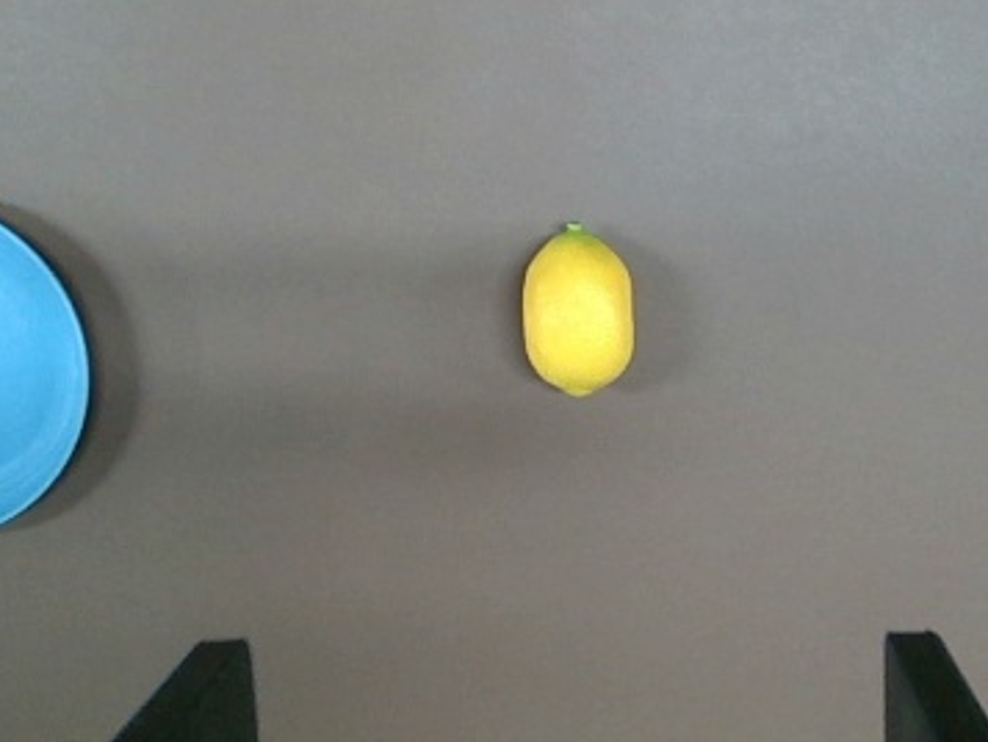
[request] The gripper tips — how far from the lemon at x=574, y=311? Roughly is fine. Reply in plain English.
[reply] It's 15 in.
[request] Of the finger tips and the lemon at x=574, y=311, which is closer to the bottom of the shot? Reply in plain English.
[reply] The finger tips are closer to the bottom edge than the lemon at x=574, y=311.
